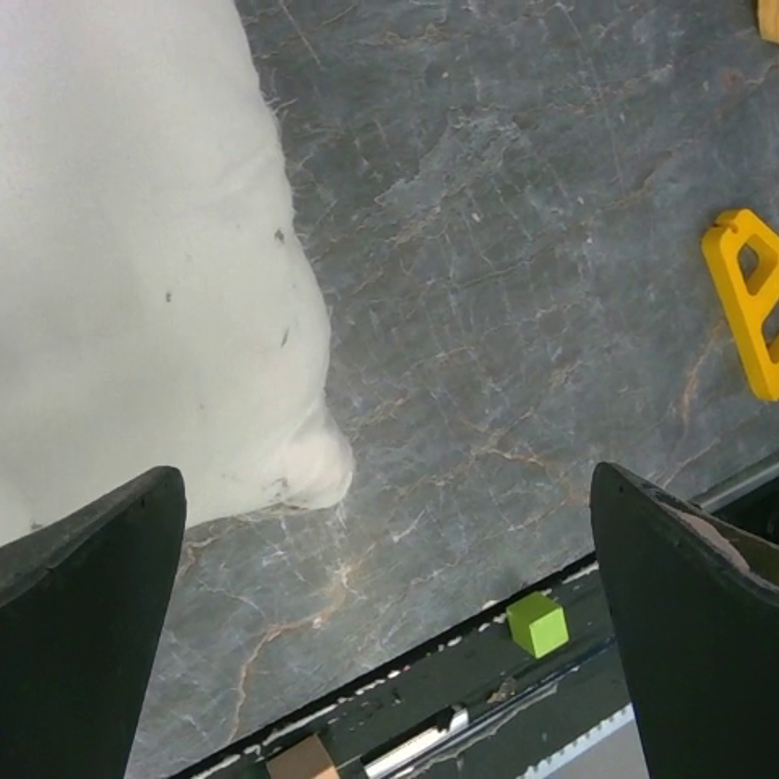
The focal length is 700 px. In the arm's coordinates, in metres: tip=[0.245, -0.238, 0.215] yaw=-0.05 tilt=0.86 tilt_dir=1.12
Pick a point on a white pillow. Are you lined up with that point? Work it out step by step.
White pillow: pixel (12, 323)
Going straight down, the gripper lands at: (273, 422)
Offset right in the picture: about -0.072 m
Offset up in the picture: about 0.033 m
Picture right, in the arm's axes = (cos(yaw), sin(yaw)) = (cos(-0.05), sin(-0.05)) = (0.999, -0.050)
Picture up, in the arm's axes = (-sin(yaw), cos(yaw)) = (0.050, 0.999)
Move = offset right * picture right + offset up * picture up = -0.072 * (0.999, -0.050) + 0.033 * (0.050, 0.999) = (-0.070, 0.037) m
Goal = tip + move = (0.245, -0.238) + (-0.070, 0.037) = (0.175, -0.201) m
Distance to move = sqrt((-0.070)^2 + 0.037^2) = 0.079 m
Lined up (within 0.02 m)? 0.079 >= 0.02, so no
